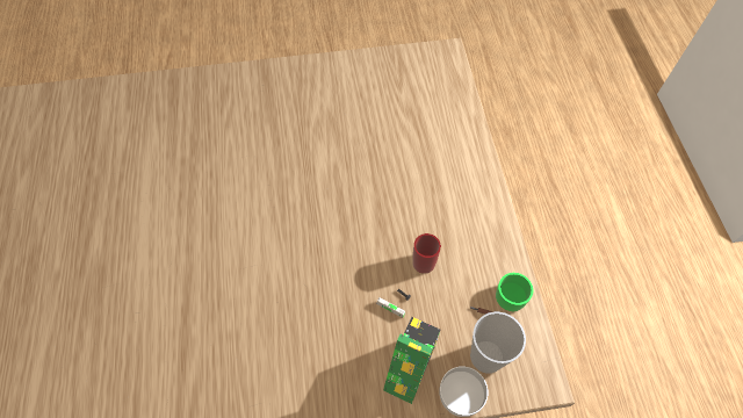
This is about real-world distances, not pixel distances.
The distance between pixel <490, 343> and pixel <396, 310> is 6.9 inches.
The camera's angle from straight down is 30°.
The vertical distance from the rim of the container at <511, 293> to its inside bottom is 1.4 inches.
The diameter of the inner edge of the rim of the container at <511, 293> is 2.1 inches.
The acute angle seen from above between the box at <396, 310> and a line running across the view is 30°.
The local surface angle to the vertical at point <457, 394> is 90°.
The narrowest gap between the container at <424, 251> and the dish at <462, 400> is 7.3 inches.
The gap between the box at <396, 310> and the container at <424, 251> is 3.3 inches.
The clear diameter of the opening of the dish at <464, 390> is 3.0 inches.
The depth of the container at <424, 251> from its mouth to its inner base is 2.8 inches.
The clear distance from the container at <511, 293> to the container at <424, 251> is 4.6 inches.
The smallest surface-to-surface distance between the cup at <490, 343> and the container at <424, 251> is 5.6 inches.
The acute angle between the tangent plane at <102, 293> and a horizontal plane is 0°.
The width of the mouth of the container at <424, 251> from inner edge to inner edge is 1.6 inches.
